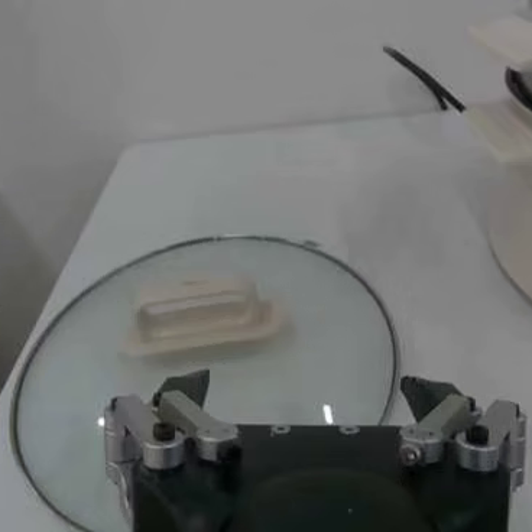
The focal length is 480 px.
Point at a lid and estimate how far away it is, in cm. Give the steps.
Location: (302, 365)
Edge pixels: (11, 443), (373, 293)
Span in pixels = √((373 - 11)² + (443 - 293)²) = 392 px
Real span ≈ 28.9 cm
Distance from the camera = focal length · real span / span in pixels = 480 · 28.9 / 392 = 35.4 cm
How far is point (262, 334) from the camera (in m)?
0.34
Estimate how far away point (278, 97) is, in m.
0.65
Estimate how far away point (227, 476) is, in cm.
14.1
